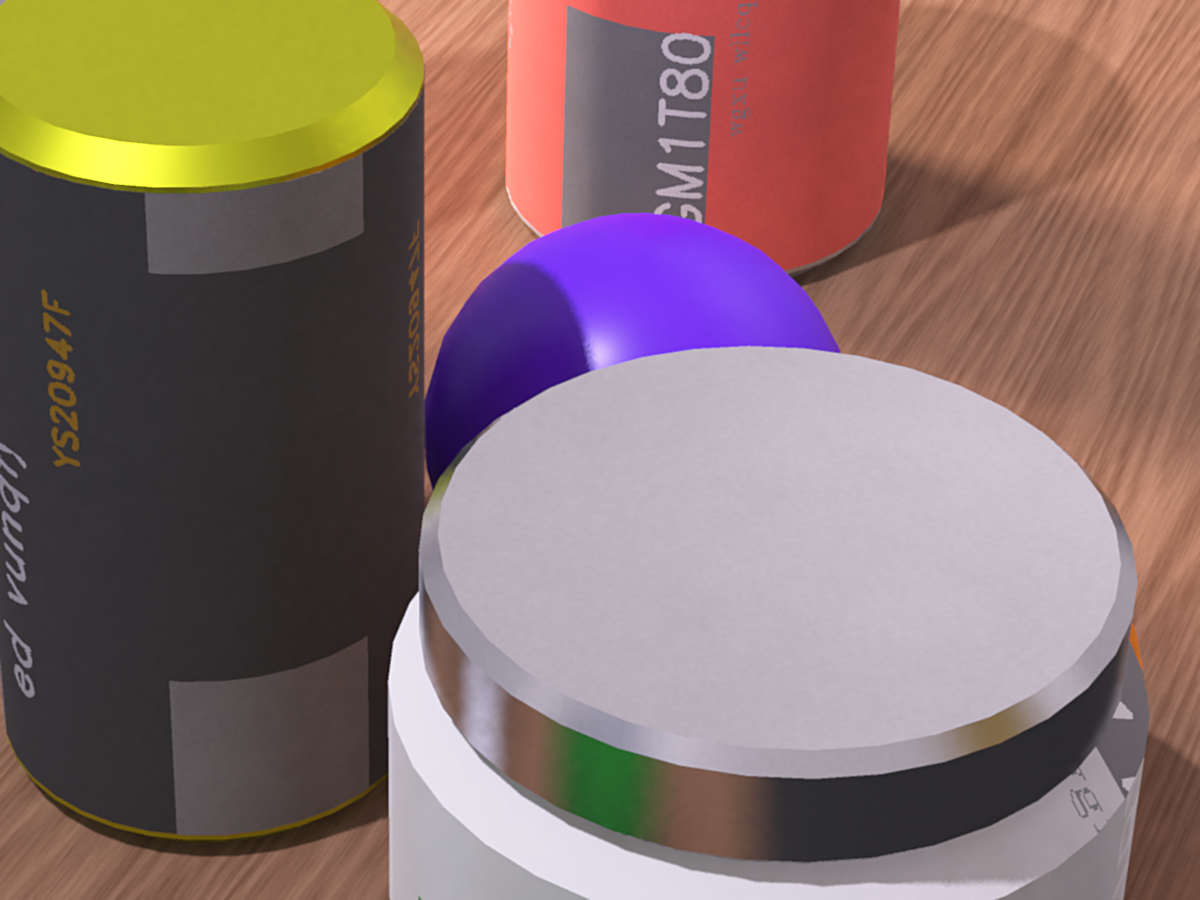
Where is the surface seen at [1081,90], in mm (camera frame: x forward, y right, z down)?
(752, 100, -75)

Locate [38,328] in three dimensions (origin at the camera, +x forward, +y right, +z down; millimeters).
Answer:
(499, -78, -17)

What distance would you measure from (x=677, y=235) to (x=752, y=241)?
0.108 metres

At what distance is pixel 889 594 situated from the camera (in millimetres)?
380

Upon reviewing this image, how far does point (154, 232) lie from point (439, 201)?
0.745ft

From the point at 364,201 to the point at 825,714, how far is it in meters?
0.154

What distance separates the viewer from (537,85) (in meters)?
0.673

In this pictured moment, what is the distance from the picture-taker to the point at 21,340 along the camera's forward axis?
50.3 cm

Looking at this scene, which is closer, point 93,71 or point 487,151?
point 93,71

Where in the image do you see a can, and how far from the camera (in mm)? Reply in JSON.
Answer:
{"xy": [208, 403], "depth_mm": 499}

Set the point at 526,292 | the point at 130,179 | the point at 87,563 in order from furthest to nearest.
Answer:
the point at 526,292
the point at 87,563
the point at 130,179

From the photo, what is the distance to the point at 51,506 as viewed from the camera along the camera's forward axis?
51.6cm

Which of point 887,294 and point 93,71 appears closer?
point 93,71

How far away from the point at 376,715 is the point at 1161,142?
10.24 inches

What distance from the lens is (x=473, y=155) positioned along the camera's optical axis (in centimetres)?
72.2

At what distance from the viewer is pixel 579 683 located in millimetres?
367

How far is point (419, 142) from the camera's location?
0.506 meters

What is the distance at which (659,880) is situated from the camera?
1.208 feet
